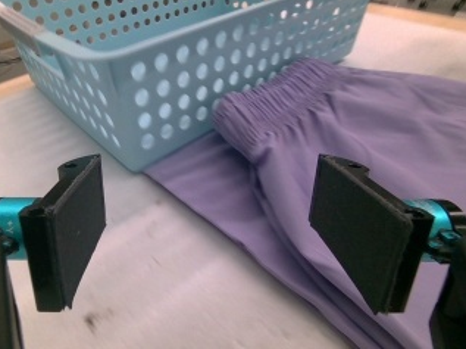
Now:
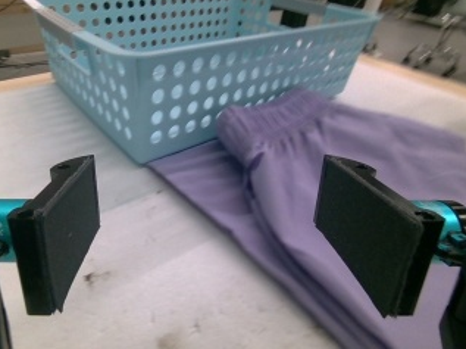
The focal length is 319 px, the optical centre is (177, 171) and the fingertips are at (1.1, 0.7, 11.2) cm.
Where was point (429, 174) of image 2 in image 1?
[465, 142]
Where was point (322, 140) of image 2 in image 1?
[335, 119]
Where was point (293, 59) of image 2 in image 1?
[293, 26]
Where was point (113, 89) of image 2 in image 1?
[92, 94]
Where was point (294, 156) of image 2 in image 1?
[306, 142]
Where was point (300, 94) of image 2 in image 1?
[304, 66]
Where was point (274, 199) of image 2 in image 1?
[287, 198]
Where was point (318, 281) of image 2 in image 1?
[348, 298]
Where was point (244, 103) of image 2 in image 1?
[243, 86]
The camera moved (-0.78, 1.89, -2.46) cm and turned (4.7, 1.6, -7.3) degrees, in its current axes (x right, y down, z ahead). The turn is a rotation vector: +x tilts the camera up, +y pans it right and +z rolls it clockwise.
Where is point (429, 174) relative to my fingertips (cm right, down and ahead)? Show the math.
In image 1: (465, 142)
Lens distortion: small
With the camera's turn undone = (465, 142) rotated by (-4.7, -1.6, 7.3) degrees = (449, 204)
Shift in y = 204 - 174 = 30 px
Pixels from centre = 204 - 171 = 33 px
Depth = (focal length × move down - pixels from centre × move ahead) / shift = (319 × 1.89 - 33 × (-2.46)) / 30 = (602.91 - (-81.18)) / 30 = 684.09 / 30 = 22.8 cm
Right of the camera ≈ 18.2 cm
Down from the camera ≈ 0.2 cm
From the fingertips = (right, down, depth) - fingertips = (18.2, 0.2, 22.8) - (1.1, 0.7, 11.2) = (17.1, -0.5, 11.6) cm
Would the fingertips close on that exact spot? no
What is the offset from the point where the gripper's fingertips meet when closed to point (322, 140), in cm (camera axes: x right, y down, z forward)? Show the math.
In image 1: (335, 119)
Lens distortion: small
With the camera's turn undone = (335, 119) rotated by (-4.7, -1.6, 7.3) degrees = (327, 165)
Shift in y = 165 - 140 = 25 px
Pixels from centre = 165 - 171 = -6 px
Depth = (focal length × move down - pixels from centre × move ahead) / shift = (319 × 1.89 - (-6) × (-2.46)) / 25 = (602.91 - 14.76) / 25 = 588.15 / 25 = 23.5 cm
Right of the camera = (x - centre x) × depth / focal length = (322 - 177) × 23.5 / 319 = 10.7 cm
Down from the camera = (y - centre y) × depth / focal length = (140 - 171) × 23.5 / 319 = -2.3 cm
From the fingertips = (right, down, depth) - fingertips = (10.7, -2.3, 23.5) - (1.1, 0.7, 11.2) = (9.6, -3.0, 12.3) cm
Would the fingertips close on that exact spot? no
